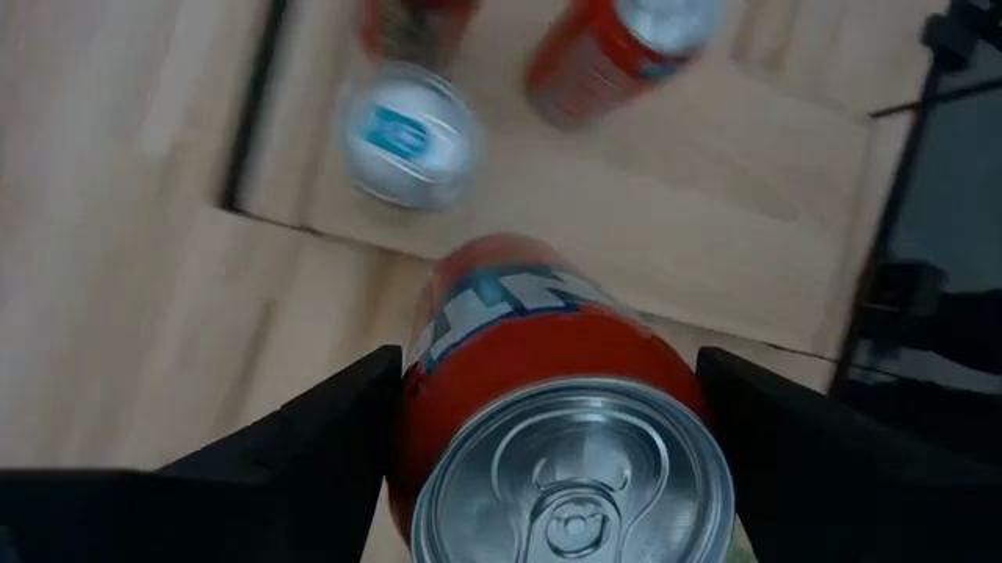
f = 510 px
If a cloth were dragged sideways across the view toward the left, which would be the final one it met, the silver-topped can at (409, 132) or the red can at (620, 44)?

the silver-topped can

Suppose both were swapped for identical balls at the same spots. Which ball would appear tinier, the red-rimmed can at (555, 407) or the silver-topped can at (409, 132)?

the silver-topped can

Scanning the photo from the right edge inward, does the silver-topped can at (409, 132) show up later than the red can at (620, 44)?

yes

